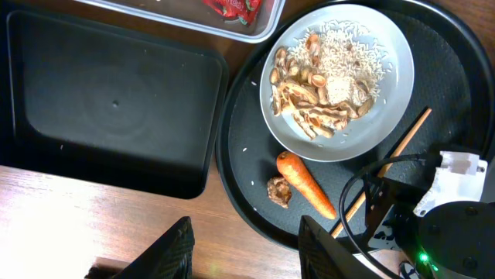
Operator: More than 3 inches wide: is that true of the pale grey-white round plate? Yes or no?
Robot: Yes
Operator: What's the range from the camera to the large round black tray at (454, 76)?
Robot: 13 inches
